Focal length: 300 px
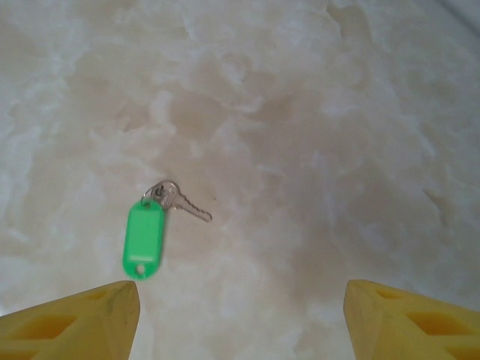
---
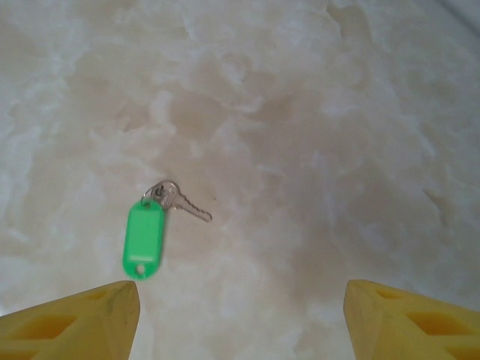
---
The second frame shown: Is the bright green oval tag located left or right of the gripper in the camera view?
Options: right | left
left
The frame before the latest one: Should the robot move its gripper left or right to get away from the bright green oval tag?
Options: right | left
right
